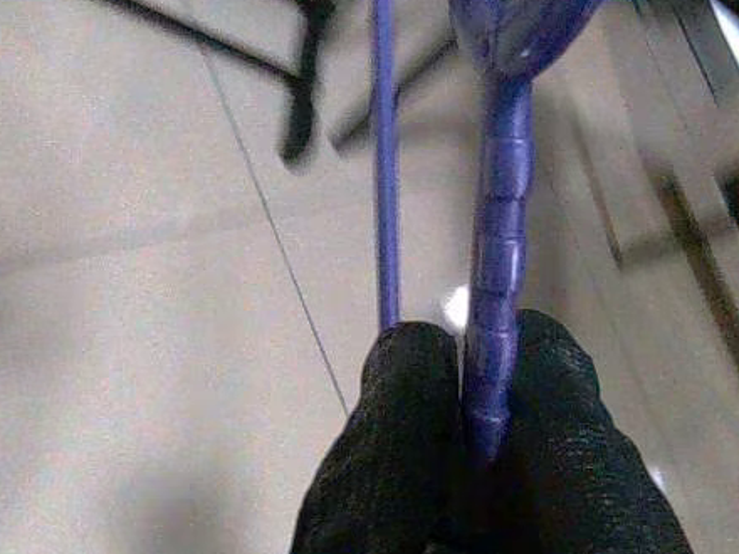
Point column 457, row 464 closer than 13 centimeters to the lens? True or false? true
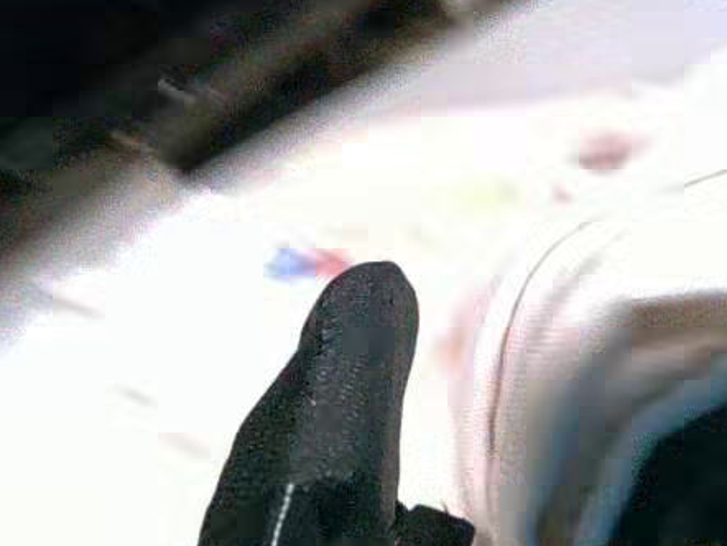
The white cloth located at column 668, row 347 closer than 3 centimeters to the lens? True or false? false
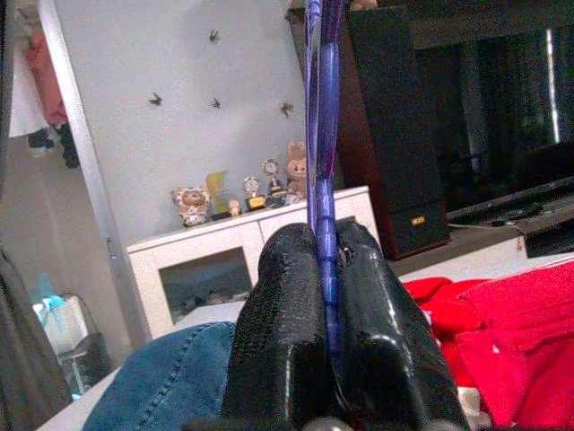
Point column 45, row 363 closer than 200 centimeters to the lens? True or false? true
